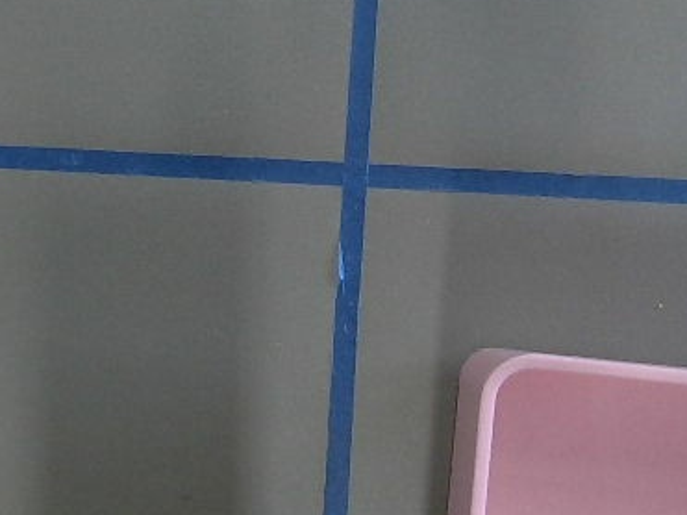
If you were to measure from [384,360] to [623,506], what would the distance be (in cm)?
11.2

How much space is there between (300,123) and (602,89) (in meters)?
0.125

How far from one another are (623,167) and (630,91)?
31mm

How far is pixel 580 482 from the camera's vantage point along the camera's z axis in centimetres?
35.8

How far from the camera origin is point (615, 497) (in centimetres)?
35.8

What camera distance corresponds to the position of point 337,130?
1.175 ft

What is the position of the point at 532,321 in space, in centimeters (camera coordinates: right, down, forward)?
(7.7, 2.6, 36.0)

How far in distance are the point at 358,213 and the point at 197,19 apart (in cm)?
10.7

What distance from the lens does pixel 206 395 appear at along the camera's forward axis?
359 mm

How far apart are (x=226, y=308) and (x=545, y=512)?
154 millimetres

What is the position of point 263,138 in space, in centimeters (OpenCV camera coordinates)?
(-3.4, -5.0, 35.8)

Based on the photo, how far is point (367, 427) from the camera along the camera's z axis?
0.360 m

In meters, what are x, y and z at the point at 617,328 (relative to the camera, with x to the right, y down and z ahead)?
(0.111, 0.029, 0.360)

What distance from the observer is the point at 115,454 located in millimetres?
360

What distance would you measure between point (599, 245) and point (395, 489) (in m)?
0.131

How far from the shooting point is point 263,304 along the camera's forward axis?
0.359 m

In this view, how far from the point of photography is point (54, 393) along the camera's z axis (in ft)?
1.178

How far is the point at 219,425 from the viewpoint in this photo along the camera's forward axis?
36.0cm
